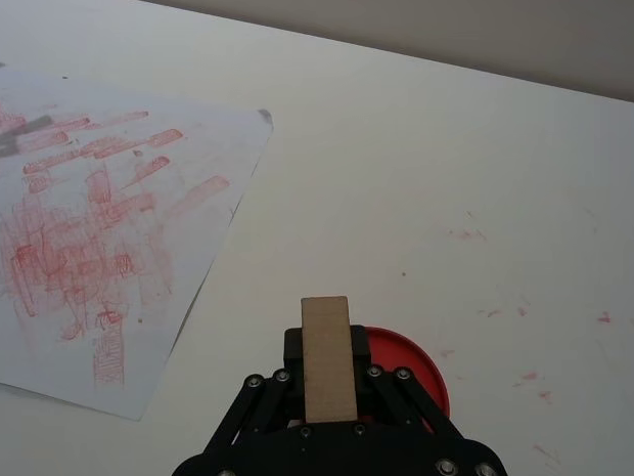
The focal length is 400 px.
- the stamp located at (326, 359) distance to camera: 14 centimeters
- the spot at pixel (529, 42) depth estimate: 33 centimeters
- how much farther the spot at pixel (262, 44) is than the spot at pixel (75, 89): 4 centimeters
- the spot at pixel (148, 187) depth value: 24 centimeters
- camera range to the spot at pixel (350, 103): 29 centimeters
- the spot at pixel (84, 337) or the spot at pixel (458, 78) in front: The spot at pixel (84, 337)
